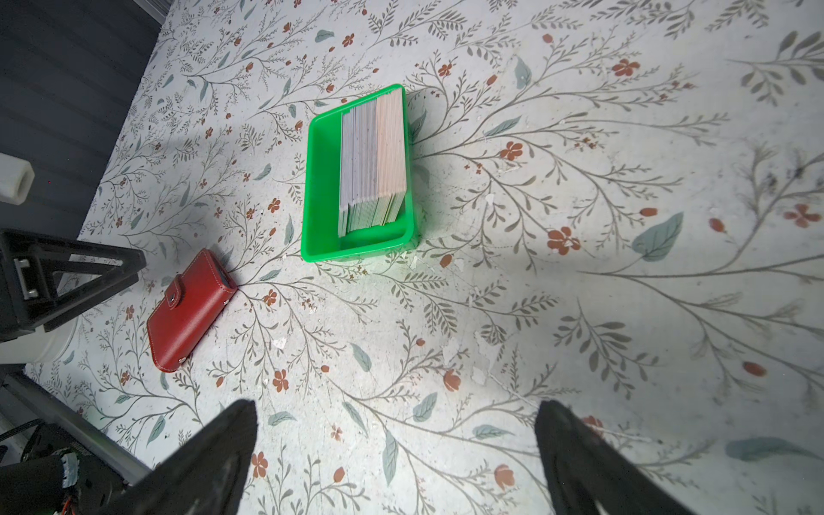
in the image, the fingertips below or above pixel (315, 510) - Above.
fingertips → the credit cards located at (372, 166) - 16 cm.
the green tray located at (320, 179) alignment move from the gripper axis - Left by 7 cm and up by 3 cm.
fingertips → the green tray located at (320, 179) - 20 cm.
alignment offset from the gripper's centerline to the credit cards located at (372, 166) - Left by 2 cm and up by 4 cm.
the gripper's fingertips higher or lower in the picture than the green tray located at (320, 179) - Lower.
